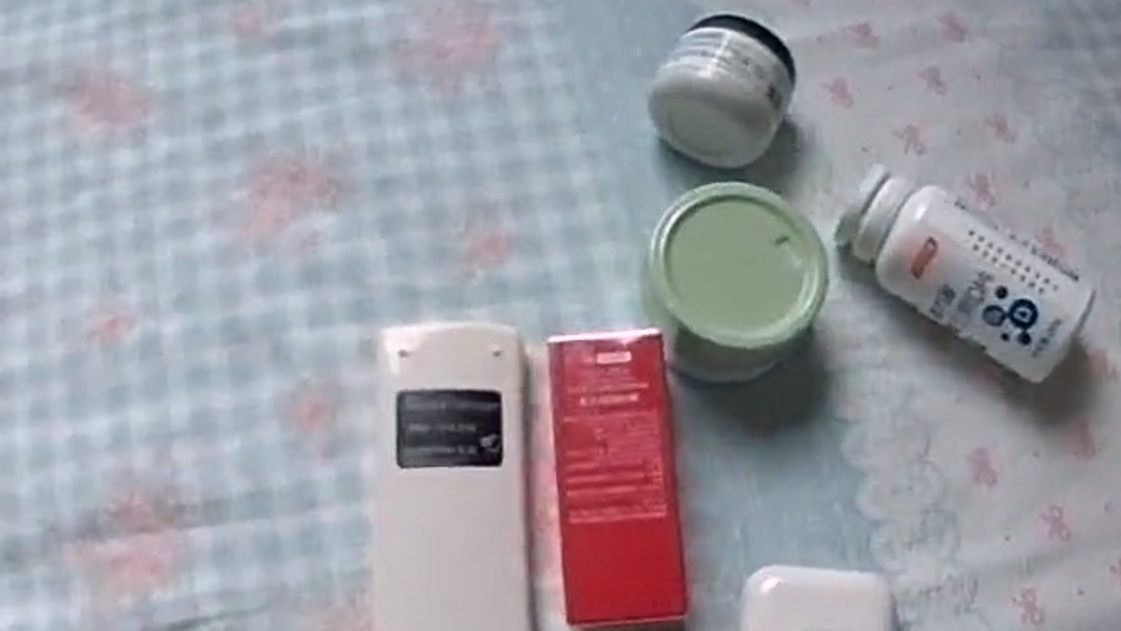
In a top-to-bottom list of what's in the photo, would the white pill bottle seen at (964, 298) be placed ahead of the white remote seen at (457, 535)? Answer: Yes
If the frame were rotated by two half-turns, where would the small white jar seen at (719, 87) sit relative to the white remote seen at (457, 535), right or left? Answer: Right
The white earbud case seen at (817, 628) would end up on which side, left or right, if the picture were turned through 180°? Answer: Left
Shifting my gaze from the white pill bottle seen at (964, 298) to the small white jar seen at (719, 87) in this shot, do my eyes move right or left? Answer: Left
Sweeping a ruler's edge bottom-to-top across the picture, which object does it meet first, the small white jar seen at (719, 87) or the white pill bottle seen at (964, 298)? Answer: The white pill bottle
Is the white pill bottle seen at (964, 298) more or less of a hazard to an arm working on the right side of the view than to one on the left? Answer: More
